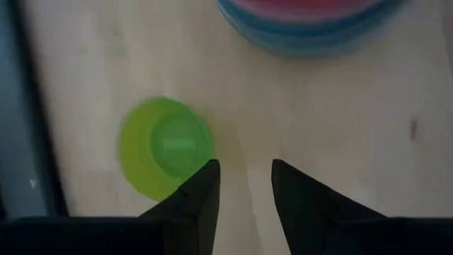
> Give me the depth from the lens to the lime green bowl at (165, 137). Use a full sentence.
The distance from the camera to the lime green bowl is 30.6 cm.
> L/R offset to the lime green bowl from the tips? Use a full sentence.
The left/right displacement of the lime green bowl relative to the tool tip is 9.4 cm left.
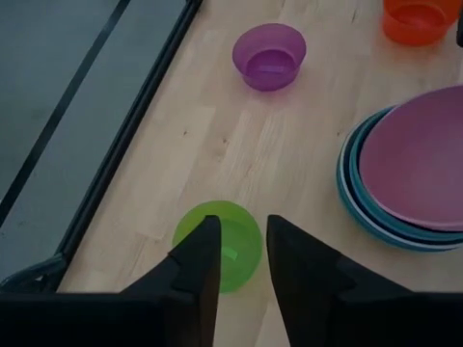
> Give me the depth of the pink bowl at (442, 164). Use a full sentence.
The distance from the camera to the pink bowl at (442, 164) is 33.1 cm.
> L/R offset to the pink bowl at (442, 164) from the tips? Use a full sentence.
The left/right displacement of the pink bowl at (442, 164) relative to the tool tip is 22.8 cm right.
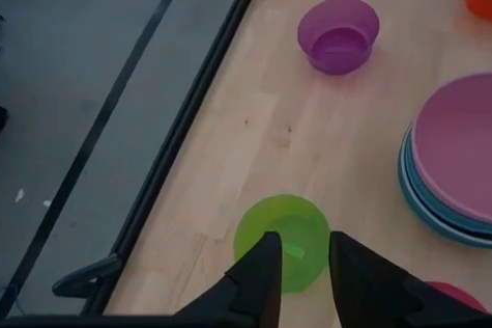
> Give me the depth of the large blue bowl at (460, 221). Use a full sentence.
The distance from the camera to the large blue bowl at (460, 221) is 30.8 cm.
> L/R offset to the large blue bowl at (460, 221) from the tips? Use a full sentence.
The left/right displacement of the large blue bowl at (460, 221) relative to the tool tip is 15.7 cm right.
